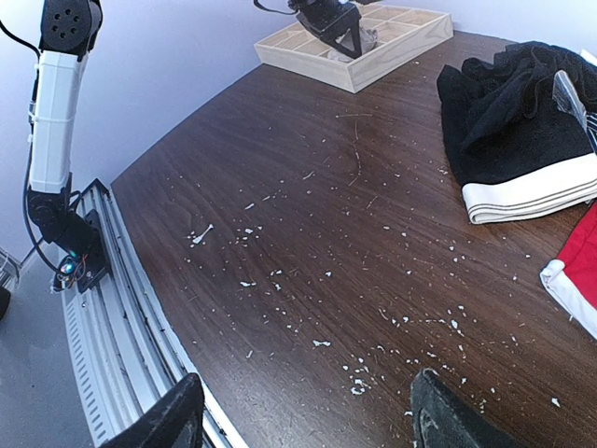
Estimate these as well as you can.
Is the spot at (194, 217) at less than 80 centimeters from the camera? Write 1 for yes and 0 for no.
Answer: 1
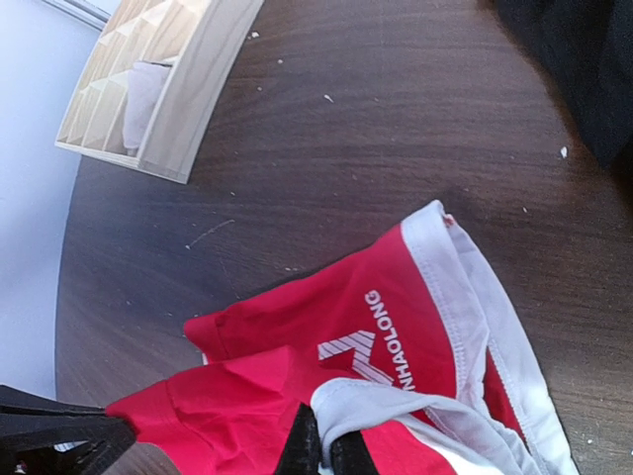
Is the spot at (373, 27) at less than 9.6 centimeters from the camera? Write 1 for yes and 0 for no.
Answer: 0
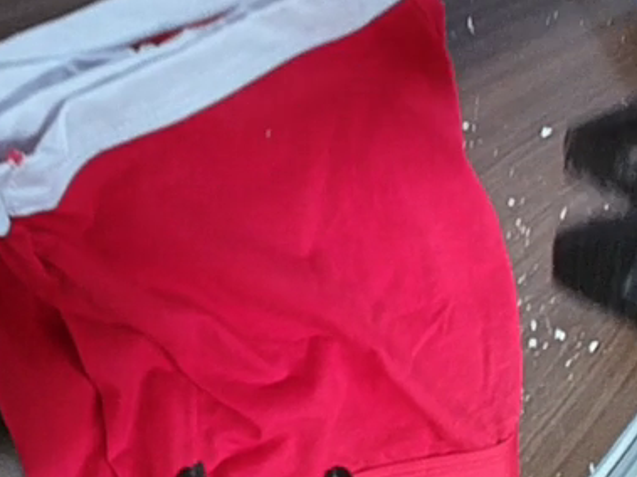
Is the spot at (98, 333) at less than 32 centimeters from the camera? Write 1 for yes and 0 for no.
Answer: 1
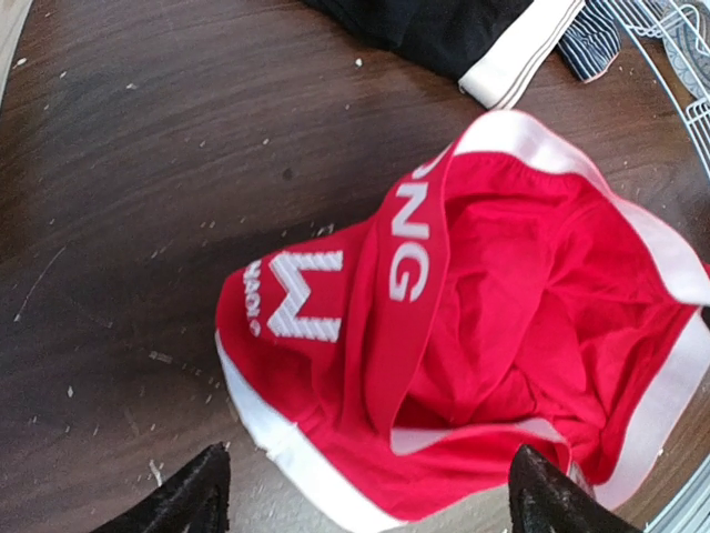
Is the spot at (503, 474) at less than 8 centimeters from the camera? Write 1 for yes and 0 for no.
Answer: 0
